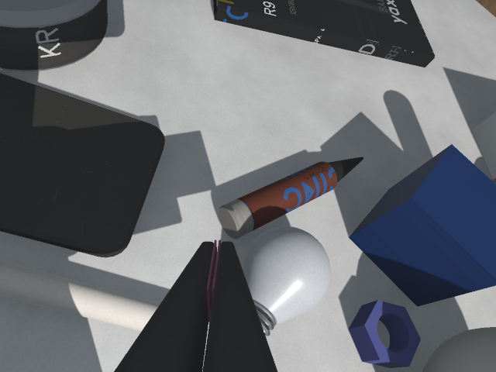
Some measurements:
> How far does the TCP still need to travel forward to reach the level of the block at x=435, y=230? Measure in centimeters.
Approx. 4.1cm.
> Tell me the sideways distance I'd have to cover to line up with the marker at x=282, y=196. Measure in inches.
My estimate is 1.0in right.
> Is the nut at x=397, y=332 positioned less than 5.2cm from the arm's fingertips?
No.
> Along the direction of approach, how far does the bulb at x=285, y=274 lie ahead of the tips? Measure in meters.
That'd be 0.017m.
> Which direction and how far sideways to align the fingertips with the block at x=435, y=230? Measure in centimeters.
9.0cm right, more or less.
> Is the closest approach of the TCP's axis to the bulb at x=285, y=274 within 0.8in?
No.
